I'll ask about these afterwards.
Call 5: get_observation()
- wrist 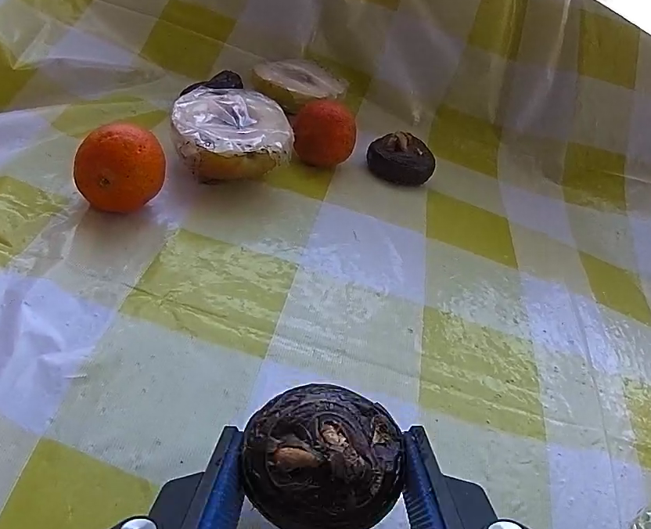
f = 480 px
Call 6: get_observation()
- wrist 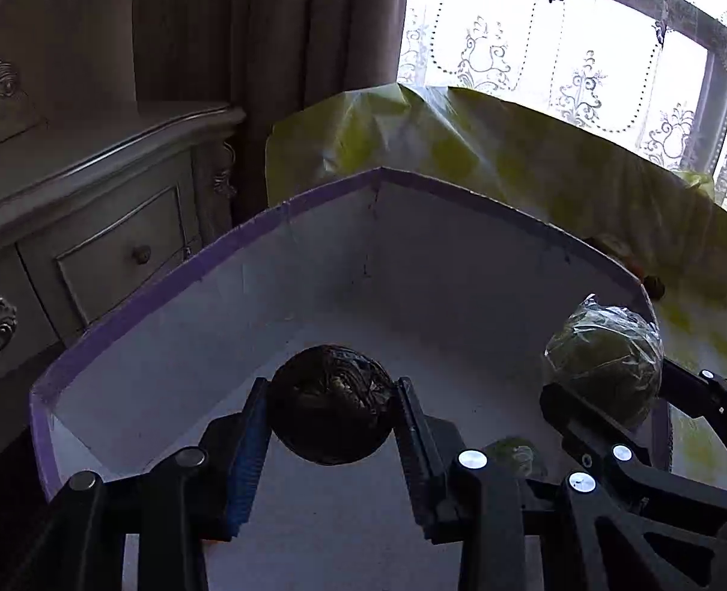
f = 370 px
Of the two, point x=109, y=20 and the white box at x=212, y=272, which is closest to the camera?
the white box at x=212, y=272
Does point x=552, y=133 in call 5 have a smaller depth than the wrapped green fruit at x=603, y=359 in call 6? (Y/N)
N
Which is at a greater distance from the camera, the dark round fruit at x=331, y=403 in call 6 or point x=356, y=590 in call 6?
point x=356, y=590 in call 6
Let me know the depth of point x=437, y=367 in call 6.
29.8 cm
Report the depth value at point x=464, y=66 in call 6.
54.4 cm
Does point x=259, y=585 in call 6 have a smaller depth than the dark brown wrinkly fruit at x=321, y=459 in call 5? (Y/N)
N
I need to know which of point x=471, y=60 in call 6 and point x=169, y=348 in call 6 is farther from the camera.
point x=471, y=60 in call 6
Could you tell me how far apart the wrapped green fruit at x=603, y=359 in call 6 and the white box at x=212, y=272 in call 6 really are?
20.2 cm
